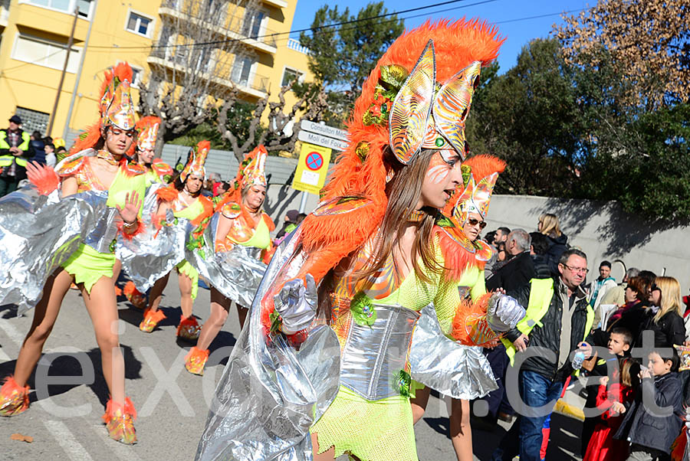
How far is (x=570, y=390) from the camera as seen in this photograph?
29.6 feet

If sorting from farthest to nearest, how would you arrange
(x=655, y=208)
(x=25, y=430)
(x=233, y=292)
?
(x=655, y=208)
(x=233, y=292)
(x=25, y=430)

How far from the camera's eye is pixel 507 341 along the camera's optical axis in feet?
17.6

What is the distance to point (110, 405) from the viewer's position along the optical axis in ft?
14.9

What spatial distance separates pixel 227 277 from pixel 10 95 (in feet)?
120

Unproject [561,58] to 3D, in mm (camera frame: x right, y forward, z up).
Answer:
(5396, 17125, 4288)

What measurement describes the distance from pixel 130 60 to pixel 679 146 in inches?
1280

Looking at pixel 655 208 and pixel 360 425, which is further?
pixel 655 208

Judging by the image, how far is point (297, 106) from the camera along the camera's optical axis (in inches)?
891

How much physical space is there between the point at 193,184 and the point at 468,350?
551 cm

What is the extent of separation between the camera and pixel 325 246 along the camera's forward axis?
2.57 metres

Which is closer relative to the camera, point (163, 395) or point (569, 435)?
point (163, 395)

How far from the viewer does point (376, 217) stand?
2.68 meters

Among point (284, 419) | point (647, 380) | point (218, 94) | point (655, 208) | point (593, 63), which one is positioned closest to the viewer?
point (284, 419)

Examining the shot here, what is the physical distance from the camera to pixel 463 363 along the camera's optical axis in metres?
4.71

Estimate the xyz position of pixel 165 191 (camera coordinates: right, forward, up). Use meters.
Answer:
(-2.21, 8.47, 0.49)

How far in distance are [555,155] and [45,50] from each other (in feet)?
101

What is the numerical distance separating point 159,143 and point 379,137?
23800mm

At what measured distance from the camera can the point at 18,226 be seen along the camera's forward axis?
4570 mm

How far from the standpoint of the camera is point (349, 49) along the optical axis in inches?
1352

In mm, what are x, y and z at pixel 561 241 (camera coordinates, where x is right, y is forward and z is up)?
(2027, 6434, -104)

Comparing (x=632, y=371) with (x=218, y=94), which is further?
(x=218, y=94)

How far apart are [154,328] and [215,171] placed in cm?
1826
